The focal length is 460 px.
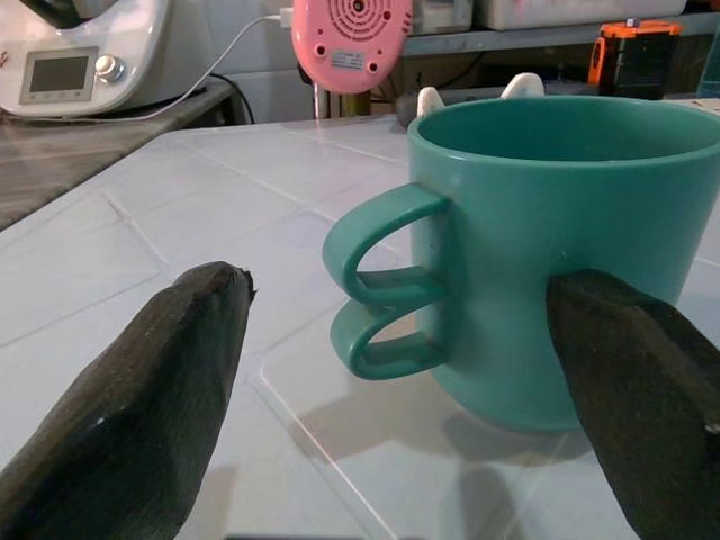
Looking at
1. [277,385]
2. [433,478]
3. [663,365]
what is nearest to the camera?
[663,365]

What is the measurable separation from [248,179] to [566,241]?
328 mm

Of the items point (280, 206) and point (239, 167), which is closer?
point (280, 206)

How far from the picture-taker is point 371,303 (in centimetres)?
11.9

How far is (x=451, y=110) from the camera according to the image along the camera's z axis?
0.154m

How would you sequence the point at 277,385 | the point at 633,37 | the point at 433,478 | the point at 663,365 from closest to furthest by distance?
the point at 663,365, the point at 433,478, the point at 277,385, the point at 633,37

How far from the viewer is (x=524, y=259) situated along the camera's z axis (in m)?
0.105

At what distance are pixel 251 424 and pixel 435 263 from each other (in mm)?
85

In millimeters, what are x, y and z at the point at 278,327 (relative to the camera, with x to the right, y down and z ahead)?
(-36, 29, 200)

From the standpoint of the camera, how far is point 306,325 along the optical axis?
20.1 centimetres

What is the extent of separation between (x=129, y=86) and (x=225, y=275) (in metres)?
0.665

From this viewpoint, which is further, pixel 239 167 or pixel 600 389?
pixel 239 167

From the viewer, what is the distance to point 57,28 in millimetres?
667

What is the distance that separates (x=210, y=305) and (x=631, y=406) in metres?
0.068

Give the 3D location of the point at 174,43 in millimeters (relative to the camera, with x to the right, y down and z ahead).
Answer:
(-282, -331, 688)

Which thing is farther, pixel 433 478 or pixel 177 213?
pixel 177 213

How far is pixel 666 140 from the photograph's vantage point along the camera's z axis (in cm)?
13.7

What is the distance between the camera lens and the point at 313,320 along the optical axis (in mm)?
203

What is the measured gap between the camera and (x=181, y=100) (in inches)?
29.05

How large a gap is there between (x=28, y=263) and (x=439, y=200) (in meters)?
0.281

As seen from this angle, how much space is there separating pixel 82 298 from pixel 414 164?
200mm

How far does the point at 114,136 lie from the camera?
57.1 centimetres

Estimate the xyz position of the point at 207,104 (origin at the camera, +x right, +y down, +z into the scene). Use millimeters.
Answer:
(-256, -264, 758)
